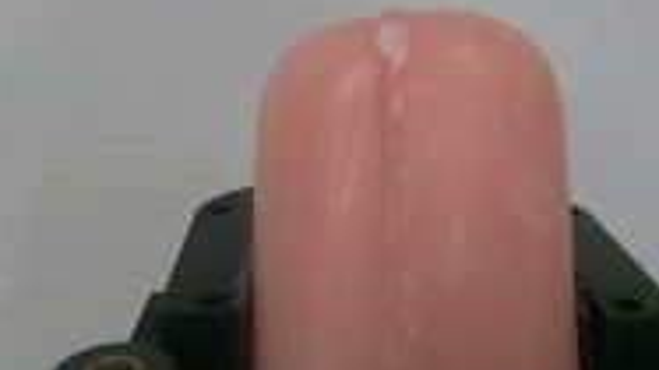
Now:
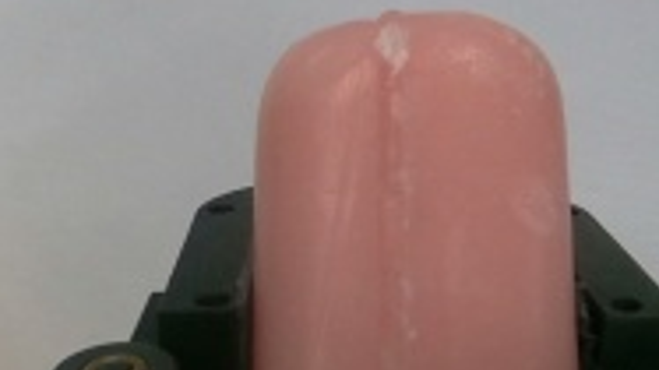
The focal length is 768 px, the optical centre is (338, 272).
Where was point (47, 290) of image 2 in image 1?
out of view
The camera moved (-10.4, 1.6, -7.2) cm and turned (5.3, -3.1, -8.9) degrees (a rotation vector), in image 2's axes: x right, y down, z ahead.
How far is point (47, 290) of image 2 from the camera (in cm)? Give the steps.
Same point in image 1: out of view, so can't triangulate
Depth by eye ≈ 18.4 cm
